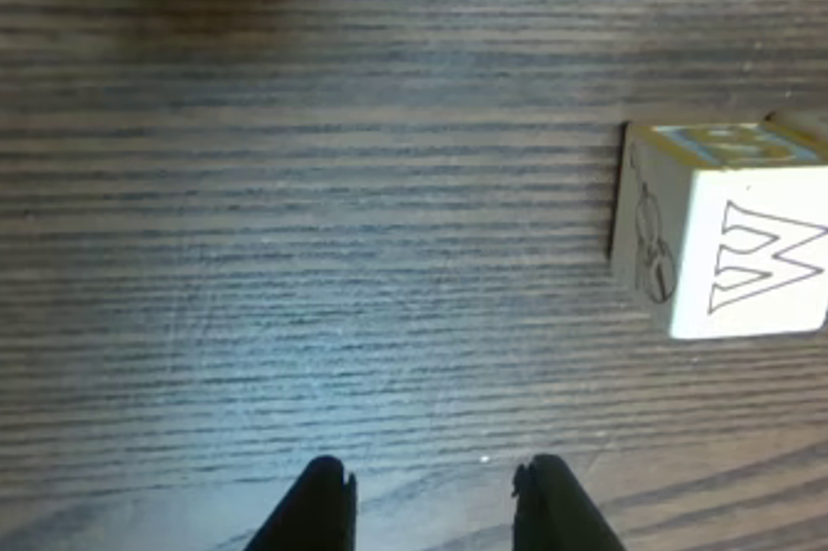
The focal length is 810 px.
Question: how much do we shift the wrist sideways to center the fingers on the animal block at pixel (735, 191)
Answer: right 5.0 cm

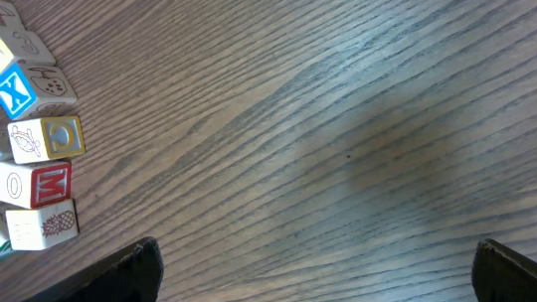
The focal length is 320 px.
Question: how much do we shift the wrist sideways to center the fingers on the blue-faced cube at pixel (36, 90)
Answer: left 19.3 cm

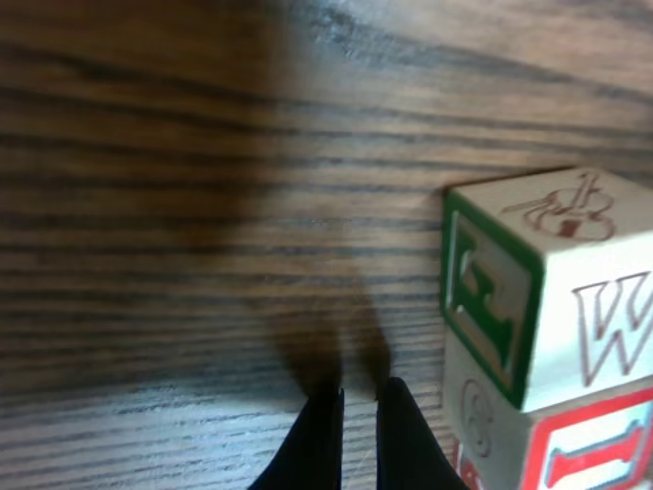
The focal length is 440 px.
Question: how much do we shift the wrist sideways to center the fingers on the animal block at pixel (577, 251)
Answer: right 3.1 cm

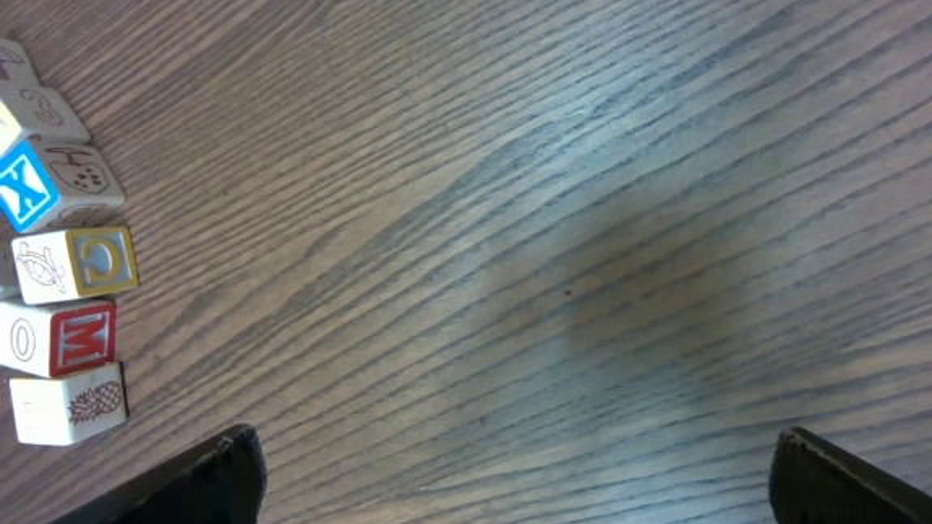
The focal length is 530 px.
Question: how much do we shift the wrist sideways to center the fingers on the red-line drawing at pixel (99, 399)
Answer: left 19.7 cm

